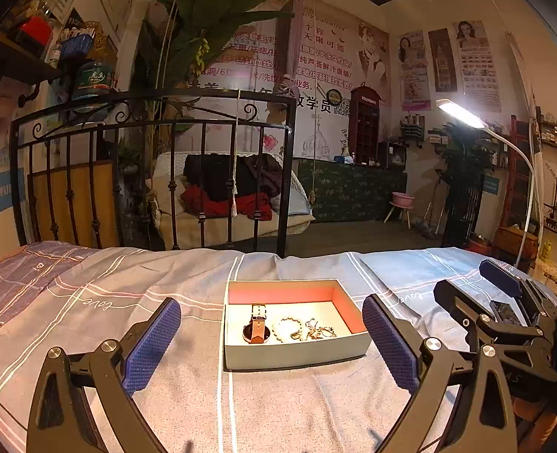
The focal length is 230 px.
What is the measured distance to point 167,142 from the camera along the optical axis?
175.1 cm

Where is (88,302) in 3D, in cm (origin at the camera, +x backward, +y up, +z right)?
(-28.9, -13.5, -34.3)

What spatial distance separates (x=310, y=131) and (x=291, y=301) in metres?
2.76

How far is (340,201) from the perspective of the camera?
2.67 m

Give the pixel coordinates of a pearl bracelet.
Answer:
[287,328]

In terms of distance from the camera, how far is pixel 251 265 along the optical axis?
1.670 feet

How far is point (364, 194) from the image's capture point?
2.77 m

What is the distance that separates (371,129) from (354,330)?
3.35 m

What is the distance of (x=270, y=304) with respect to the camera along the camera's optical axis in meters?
0.39

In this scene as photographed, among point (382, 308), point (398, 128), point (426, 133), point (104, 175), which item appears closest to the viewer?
point (382, 308)

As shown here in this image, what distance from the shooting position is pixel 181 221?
4.192ft

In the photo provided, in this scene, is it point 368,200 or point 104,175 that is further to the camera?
point 368,200

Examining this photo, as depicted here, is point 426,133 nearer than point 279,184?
No

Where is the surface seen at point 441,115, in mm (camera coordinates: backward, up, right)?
(-2287, 1558, 2277)

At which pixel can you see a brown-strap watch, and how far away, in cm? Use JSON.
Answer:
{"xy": [257, 325], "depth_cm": 28.0}

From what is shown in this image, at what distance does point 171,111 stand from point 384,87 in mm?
3220

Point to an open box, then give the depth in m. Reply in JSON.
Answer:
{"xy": [294, 350], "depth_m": 0.245}

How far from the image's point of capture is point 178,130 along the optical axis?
7.058ft

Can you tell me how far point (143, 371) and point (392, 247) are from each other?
2358 mm

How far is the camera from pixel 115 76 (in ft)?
4.67
